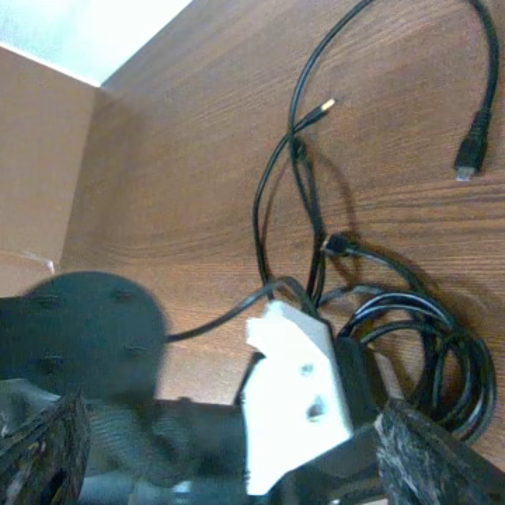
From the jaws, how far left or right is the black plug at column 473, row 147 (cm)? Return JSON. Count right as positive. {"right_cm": 14.8}
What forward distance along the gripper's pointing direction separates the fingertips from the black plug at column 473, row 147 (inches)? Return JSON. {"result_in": 8.6}
